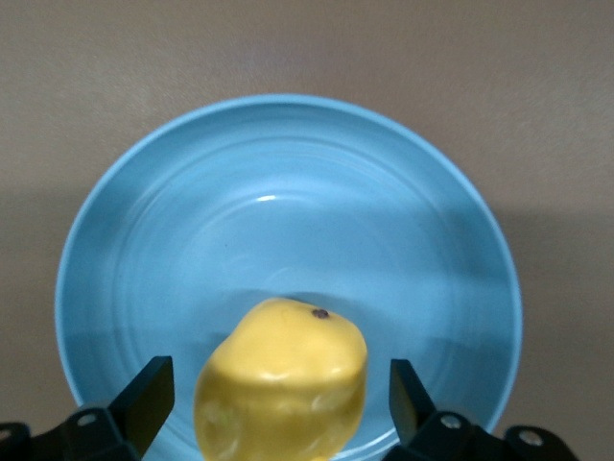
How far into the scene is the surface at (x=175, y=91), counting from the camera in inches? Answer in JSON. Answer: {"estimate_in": 6.7}
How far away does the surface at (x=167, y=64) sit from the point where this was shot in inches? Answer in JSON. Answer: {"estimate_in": 6.6}
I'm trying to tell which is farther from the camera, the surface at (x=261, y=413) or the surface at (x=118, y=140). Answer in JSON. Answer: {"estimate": "surface at (x=118, y=140)"}
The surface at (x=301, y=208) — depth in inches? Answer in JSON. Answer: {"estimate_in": 6.7}
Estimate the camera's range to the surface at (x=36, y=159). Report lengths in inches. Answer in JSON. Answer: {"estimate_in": 7.0}
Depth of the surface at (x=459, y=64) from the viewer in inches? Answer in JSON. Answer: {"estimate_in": 6.4}
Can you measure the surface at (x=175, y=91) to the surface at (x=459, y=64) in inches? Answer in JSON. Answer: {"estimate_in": 5.1}
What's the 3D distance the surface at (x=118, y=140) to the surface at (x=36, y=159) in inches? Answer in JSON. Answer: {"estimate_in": 1.7}
